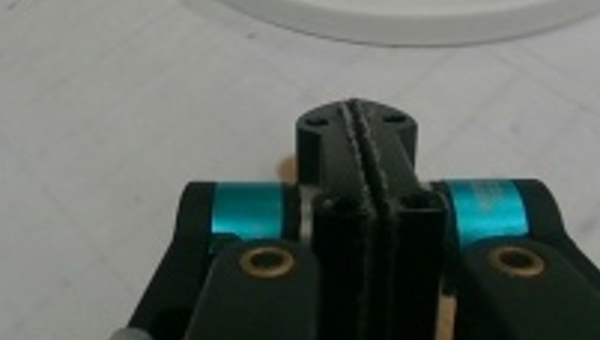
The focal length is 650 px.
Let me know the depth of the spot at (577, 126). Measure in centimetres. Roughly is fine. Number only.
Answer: 17
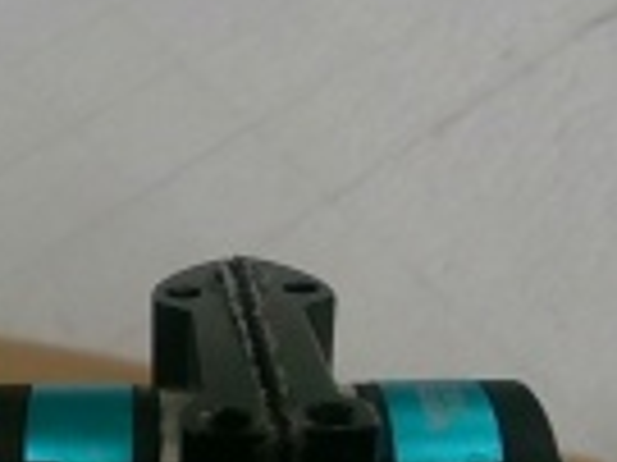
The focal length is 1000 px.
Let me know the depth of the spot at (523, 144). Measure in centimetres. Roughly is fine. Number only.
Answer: 17
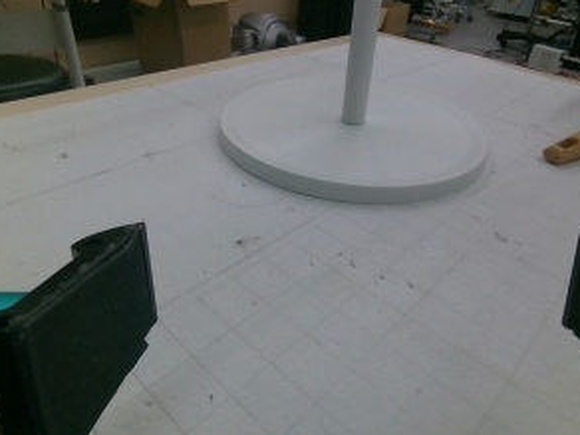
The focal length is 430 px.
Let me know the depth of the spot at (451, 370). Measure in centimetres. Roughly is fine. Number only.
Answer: 17
